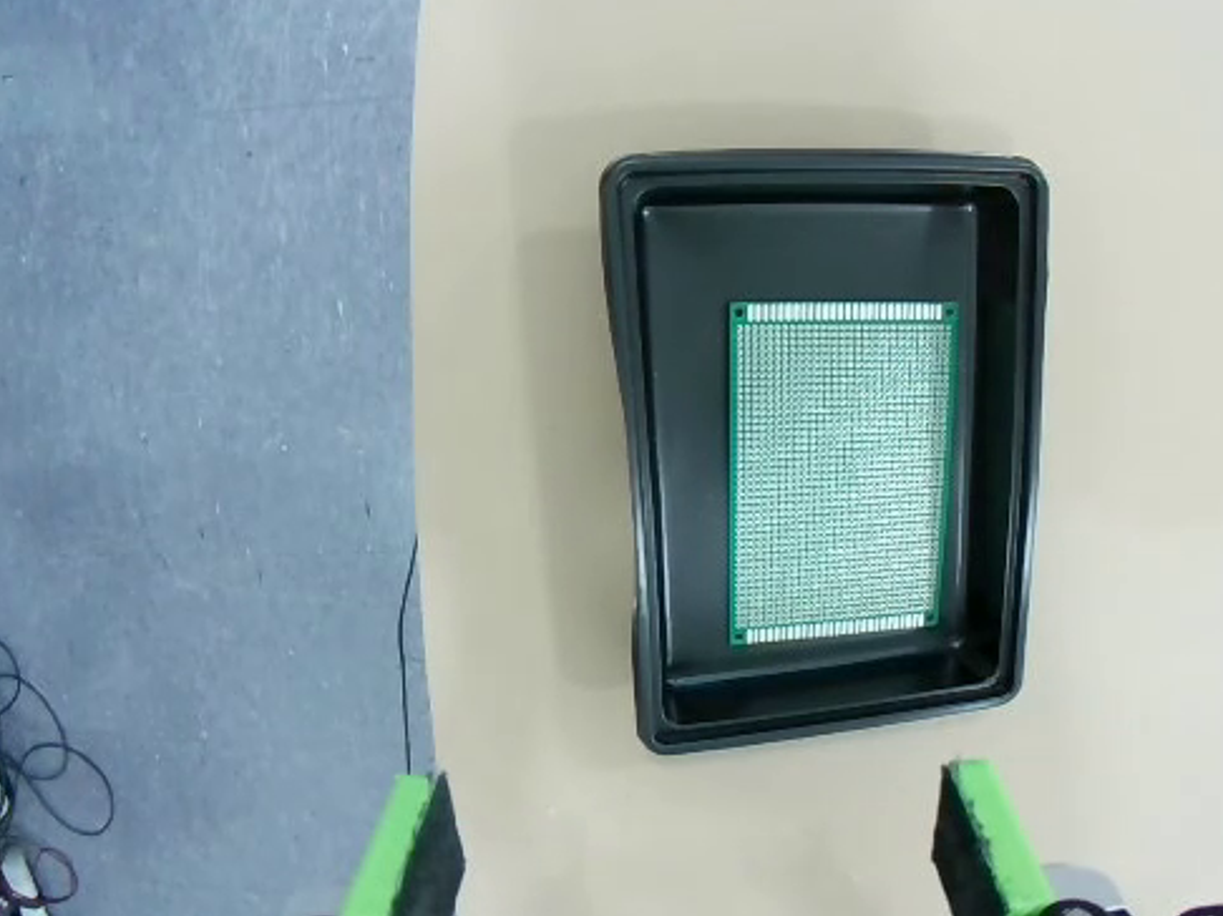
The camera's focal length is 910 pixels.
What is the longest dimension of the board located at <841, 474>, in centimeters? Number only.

11.8

